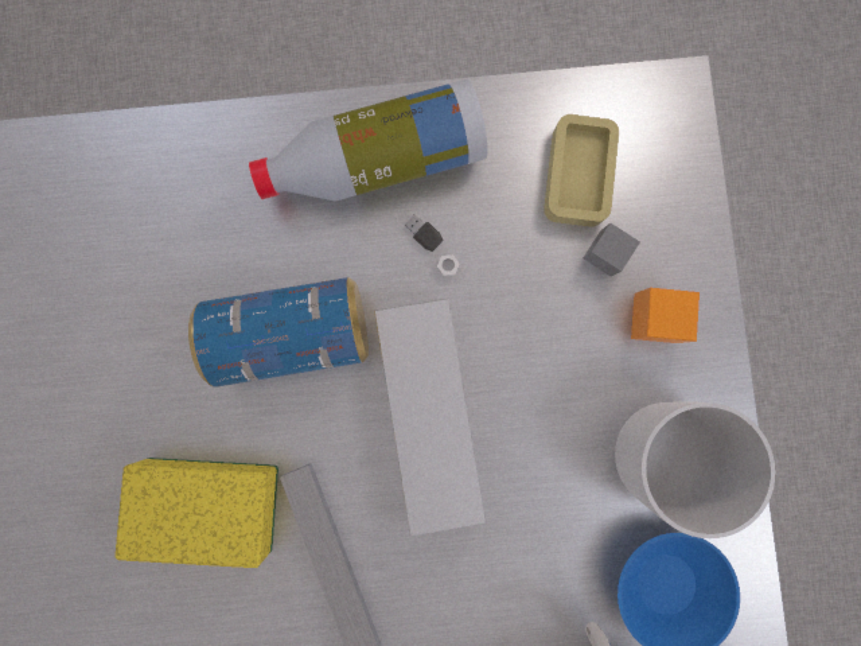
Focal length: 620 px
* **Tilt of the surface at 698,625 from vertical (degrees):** 44
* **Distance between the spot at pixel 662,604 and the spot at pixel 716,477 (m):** 0.109
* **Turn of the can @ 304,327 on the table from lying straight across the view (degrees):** 9
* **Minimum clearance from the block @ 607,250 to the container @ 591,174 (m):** 0.005
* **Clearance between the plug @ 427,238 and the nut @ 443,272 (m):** 0.008
